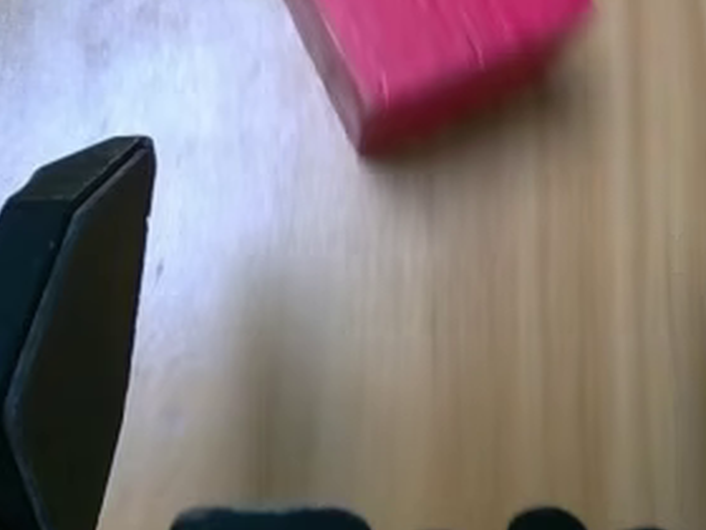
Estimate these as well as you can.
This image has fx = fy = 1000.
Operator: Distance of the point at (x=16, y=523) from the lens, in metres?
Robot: 0.086 metres
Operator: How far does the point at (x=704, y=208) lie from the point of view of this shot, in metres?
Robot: 0.179 metres
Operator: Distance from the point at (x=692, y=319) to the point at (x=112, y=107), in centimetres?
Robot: 10.9 centimetres
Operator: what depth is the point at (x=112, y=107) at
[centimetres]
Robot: 17.6 centimetres
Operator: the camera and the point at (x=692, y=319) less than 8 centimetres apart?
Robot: no
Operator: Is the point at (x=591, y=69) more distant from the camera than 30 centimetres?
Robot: no
